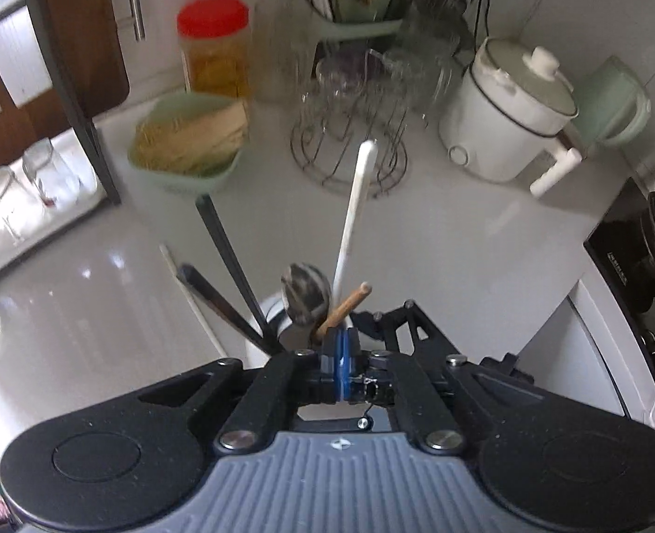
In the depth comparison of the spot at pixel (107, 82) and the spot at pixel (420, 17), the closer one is the spot at pixel (107, 82).
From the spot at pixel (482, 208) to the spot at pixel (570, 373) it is thirty-seven centimetres.
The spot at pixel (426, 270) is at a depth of forty-three centimetres.
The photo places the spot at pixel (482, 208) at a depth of forty-nine centimetres.
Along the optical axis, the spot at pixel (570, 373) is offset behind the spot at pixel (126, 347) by twenty centimetres.
